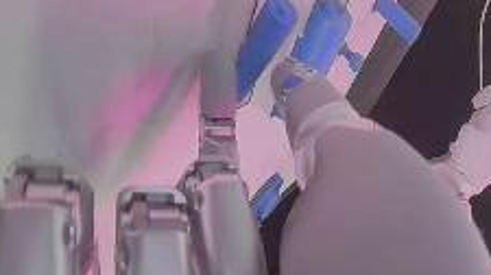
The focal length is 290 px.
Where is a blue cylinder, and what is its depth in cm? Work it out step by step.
Pixel: (328, 27)
Edge pixels: (307, 26), (344, 45)
Apparent size = √((344 − 307)² + (45 − 26)²) = 42 px
Real size ≈ 2.3 cm
Depth = focal length × real size / apparent size = 290 × 2.3 / 42 = 15.9 cm
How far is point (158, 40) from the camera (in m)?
0.104
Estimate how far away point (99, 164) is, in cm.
11.9
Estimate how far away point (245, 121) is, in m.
0.211
